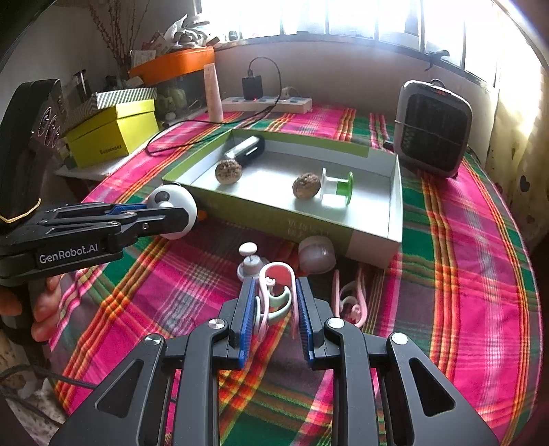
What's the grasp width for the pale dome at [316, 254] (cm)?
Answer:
2.7 cm.
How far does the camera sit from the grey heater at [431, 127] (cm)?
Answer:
20.2 cm.
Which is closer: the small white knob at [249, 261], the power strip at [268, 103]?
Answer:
The small white knob.
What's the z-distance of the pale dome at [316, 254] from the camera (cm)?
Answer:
14.4 cm.
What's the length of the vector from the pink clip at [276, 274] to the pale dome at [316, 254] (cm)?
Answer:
3.6 cm.
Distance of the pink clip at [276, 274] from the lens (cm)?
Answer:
12.5 cm.
